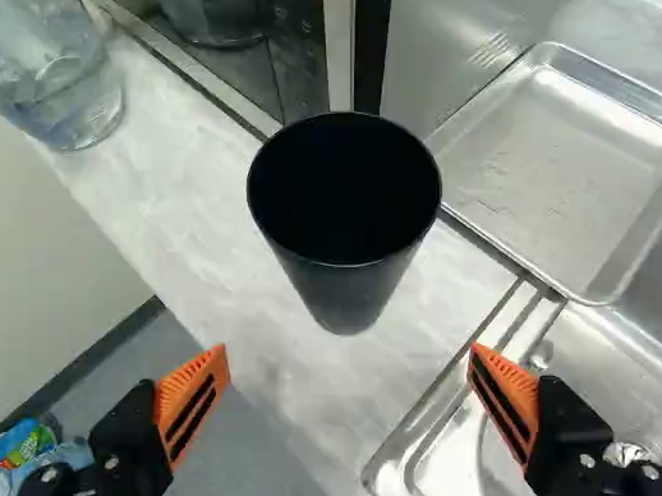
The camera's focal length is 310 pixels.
The estimated depth of the cup @ <352, 290> from the camera is one hundred forty-four millimetres.
The distance between the lens and the spot at <391, 115> is two hundred forty-seven millimetres.
The distance from the metal tray @ <557, 166> to the cup @ <352, 290> is three hundred thirty-two millimetres.
The camera is separated from the metal tray @ <557, 166> by three hundred thirty-seven millimetres.
Looking through the camera, the spot at <560, 301> is about two hundred sixty-seven millimetres away.
Checking the spot at <171, 175> against the spot at <534, 490>, the farther from the camera turns out to be the spot at <171, 175>.
